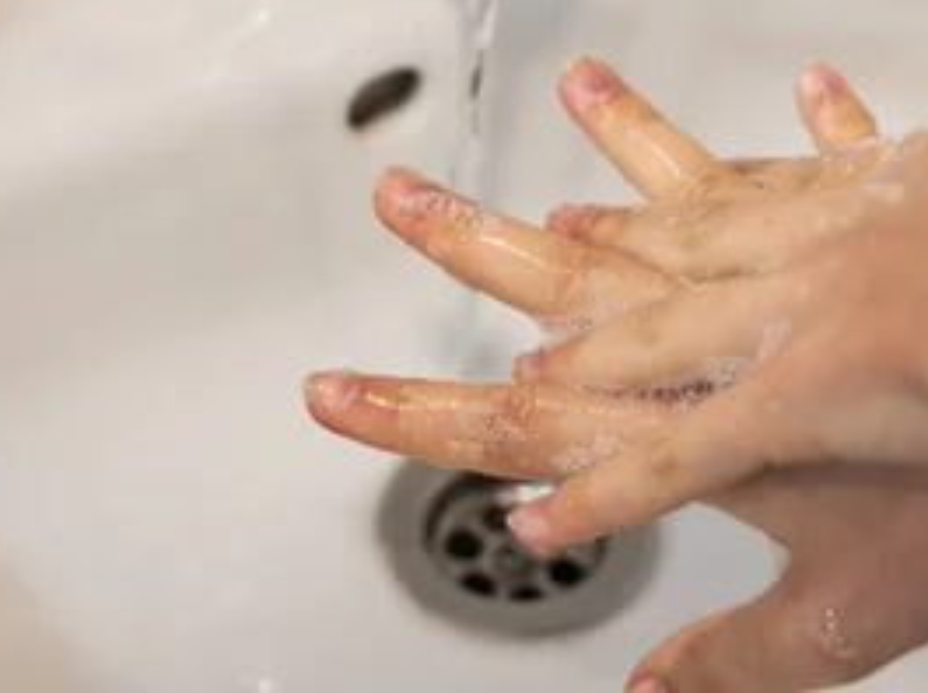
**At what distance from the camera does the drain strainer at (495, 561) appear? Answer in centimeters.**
88.6 cm

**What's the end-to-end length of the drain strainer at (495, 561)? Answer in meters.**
0.065 m

